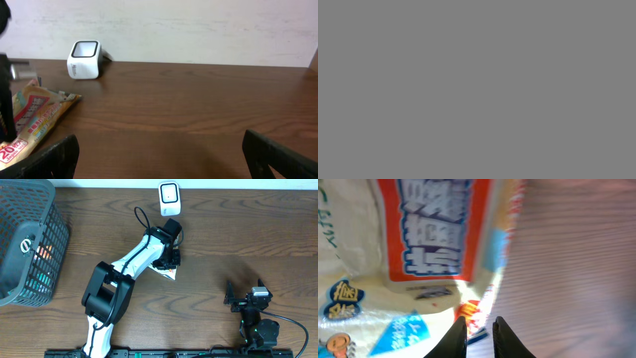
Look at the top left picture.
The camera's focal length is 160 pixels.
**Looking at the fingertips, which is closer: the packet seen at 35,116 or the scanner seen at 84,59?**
The packet.

